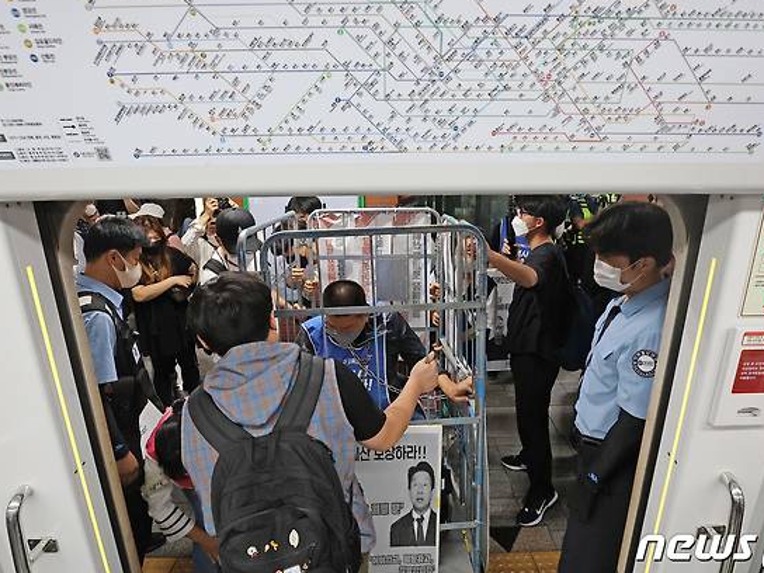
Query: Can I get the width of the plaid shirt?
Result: 0.52 meters.
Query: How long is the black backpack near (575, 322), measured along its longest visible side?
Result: 0.51 meters.
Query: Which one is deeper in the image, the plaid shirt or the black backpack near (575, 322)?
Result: The black backpack.
